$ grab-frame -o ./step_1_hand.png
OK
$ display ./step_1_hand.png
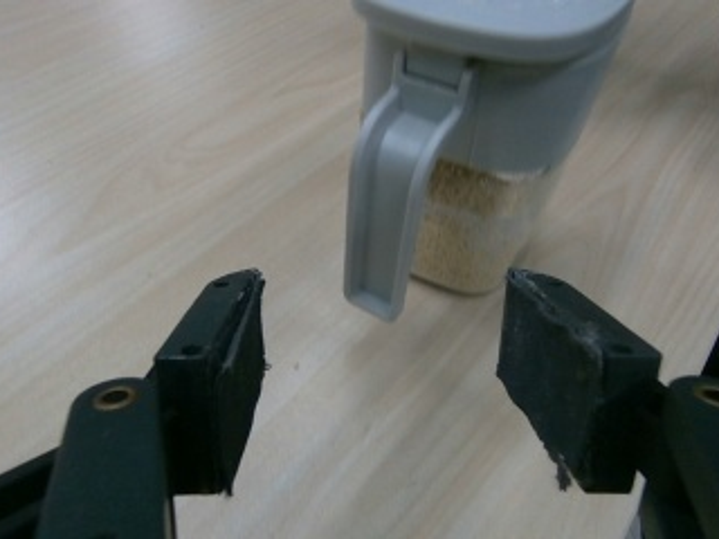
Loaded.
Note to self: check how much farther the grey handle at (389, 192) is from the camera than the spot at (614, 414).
roughly 7.0 cm

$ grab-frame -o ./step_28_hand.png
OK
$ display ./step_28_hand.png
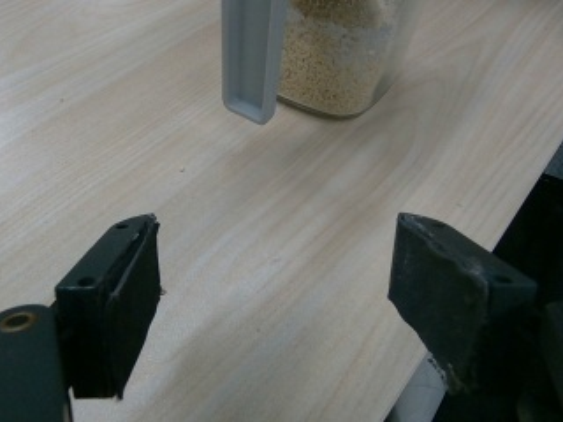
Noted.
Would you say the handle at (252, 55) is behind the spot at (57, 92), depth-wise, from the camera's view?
no

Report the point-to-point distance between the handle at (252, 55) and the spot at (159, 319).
roughly 10.0 cm

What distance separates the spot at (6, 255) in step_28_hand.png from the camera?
roughly 13.8 cm

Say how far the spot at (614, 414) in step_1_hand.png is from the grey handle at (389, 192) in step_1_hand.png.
roughly 8.7 cm

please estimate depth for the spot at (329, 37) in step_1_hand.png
roughly 35.7 cm

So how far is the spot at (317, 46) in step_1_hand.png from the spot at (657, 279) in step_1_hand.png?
roughly 26.5 cm

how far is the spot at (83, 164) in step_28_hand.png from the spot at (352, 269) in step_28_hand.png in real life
roughly 12.5 cm

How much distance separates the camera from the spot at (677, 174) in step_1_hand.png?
roughly 26.3 cm

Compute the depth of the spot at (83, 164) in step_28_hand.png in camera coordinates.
roughly 16.5 cm

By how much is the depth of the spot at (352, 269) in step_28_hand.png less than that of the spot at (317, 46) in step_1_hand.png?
20.2 cm

